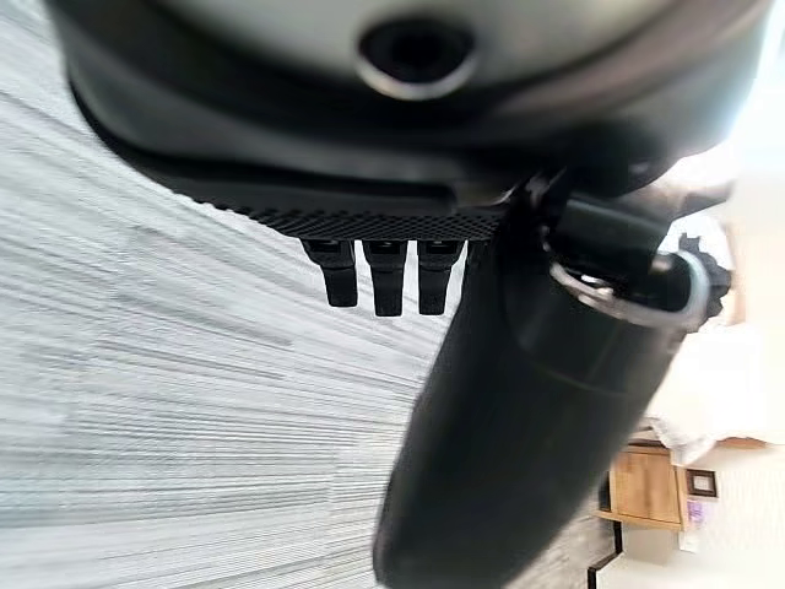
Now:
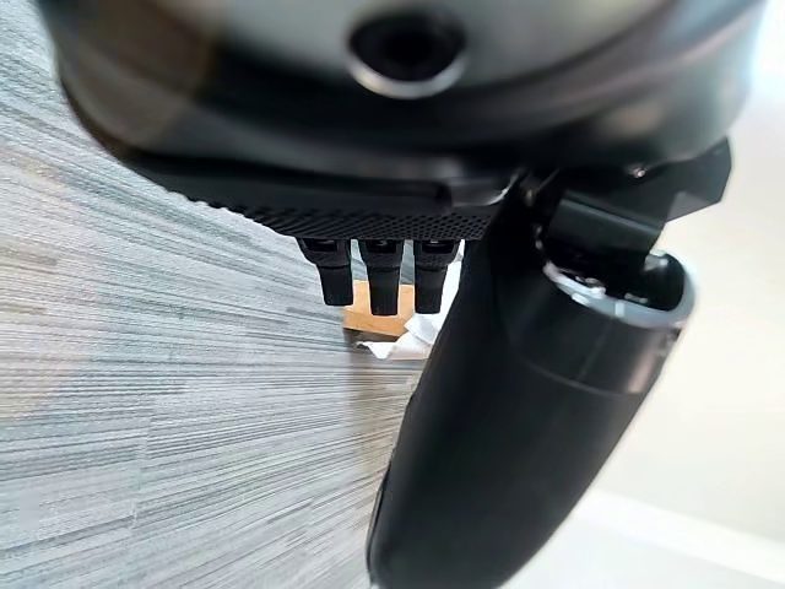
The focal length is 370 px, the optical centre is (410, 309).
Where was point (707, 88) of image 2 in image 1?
on the gripper
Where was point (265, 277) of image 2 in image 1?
[394, 346]
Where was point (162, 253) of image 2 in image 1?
[333, 326]
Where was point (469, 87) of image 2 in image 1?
on the gripper
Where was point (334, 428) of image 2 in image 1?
hidden
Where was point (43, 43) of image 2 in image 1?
hidden
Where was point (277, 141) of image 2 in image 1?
on the gripper
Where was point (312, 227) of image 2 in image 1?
on the gripper
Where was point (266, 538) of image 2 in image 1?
out of view
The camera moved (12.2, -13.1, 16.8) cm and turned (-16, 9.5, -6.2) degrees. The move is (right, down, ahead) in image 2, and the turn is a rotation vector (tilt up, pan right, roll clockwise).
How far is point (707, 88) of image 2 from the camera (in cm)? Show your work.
In image 1: it moves with the camera, so can't triangulate
Depth by eye ≈ 4.7 cm
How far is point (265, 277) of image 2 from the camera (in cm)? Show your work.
In image 1: (394, 346)
Lens distortion: small
With the camera's turn undone = (394, 346) rotated by (16, -9.5, 6.2) degrees = (332, 236)
Parallax in x = 332 - 265 = 67 px
Pixels from centre = 332 - 410 = -78 px
Depth = (focal length × move right - pixels from centre × move ahead) / parallax = (370 × 12.2 - (-78) × 16.8) / 67 = (4514 - (-1310.4)) / 67 = 5824.4 / 67 = 86.9 cm
